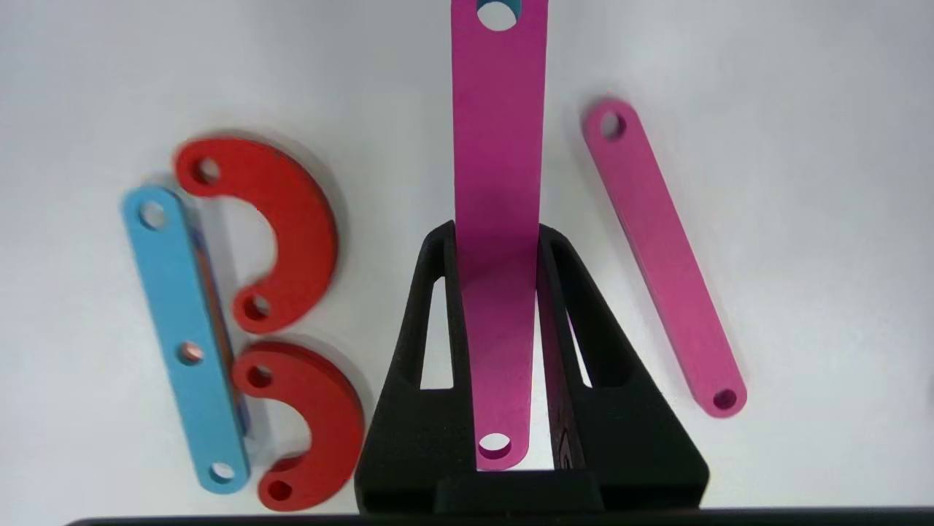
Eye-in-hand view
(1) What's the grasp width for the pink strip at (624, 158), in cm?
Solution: 1.8 centimetres.
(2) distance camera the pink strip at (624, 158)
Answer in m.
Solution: 0.159 metres.
